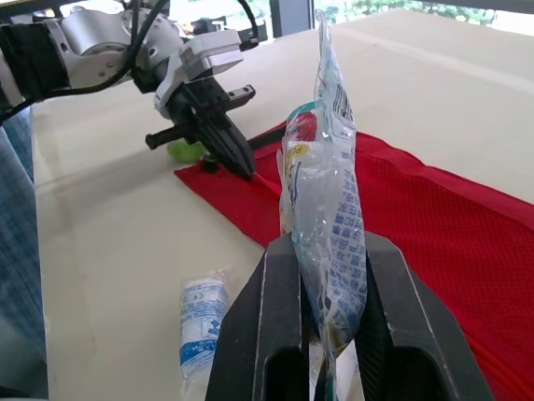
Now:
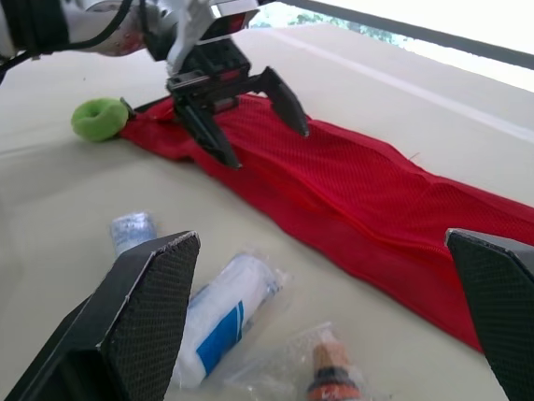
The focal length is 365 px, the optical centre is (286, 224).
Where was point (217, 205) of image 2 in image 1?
hidden
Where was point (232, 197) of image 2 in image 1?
hidden
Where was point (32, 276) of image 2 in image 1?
[106, 350]
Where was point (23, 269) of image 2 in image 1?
[99, 342]
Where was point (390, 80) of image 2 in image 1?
[480, 71]
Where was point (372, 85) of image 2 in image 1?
[457, 80]
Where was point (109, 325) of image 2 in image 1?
on the gripper
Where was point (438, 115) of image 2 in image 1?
out of view
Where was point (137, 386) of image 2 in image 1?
on the gripper
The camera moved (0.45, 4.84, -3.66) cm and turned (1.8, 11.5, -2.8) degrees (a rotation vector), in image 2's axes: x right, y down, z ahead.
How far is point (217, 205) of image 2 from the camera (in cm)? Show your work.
Same point in image 1: hidden, so can't triangulate
Estimated depth ≈ 31.3 cm
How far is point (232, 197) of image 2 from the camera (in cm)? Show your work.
Same point in image 1: hidden, so can't triangulate
Estimated depth ≈ 32.3 cm
